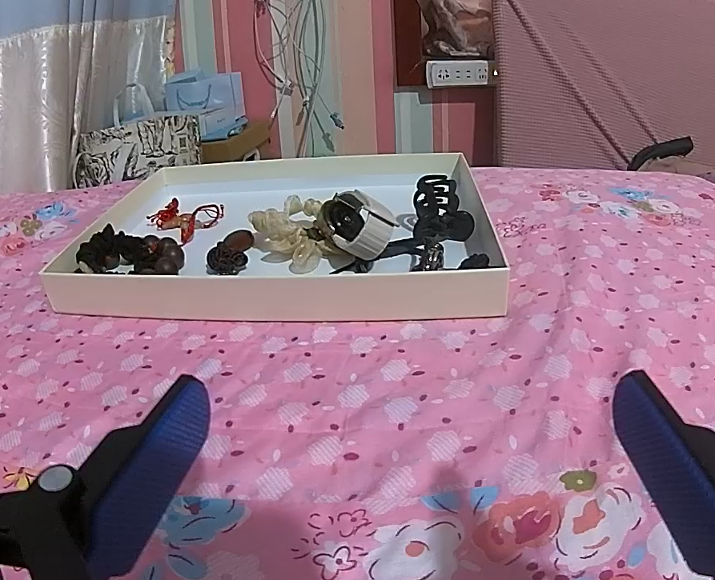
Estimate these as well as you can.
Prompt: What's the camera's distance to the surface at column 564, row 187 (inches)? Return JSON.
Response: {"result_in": 17.5}

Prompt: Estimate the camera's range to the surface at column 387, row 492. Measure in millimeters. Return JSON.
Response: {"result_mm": 189}

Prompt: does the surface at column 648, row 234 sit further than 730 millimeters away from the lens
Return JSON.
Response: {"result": false}

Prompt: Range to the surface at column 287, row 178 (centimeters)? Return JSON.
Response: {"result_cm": 49.9}

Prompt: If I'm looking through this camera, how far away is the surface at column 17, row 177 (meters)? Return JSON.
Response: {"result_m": 0.631}

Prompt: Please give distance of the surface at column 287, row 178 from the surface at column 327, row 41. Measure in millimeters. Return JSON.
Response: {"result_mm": 711}

